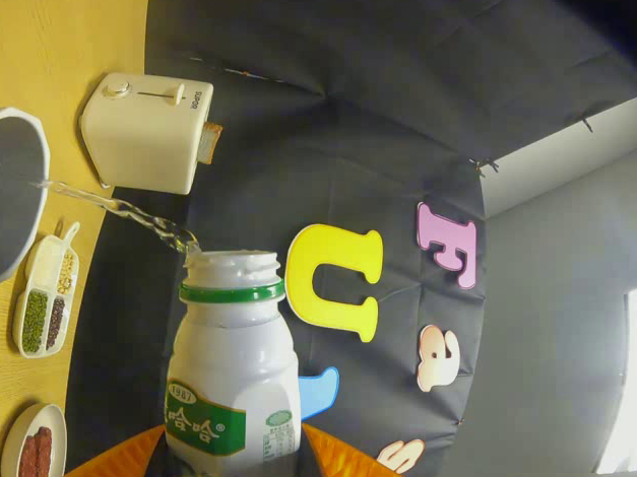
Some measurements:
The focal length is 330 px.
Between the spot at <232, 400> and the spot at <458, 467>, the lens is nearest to the spot at <232, 400>.
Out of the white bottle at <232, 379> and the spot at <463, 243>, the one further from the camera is the spot at <463, 243>.
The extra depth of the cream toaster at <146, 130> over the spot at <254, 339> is 33.0 centimeters.
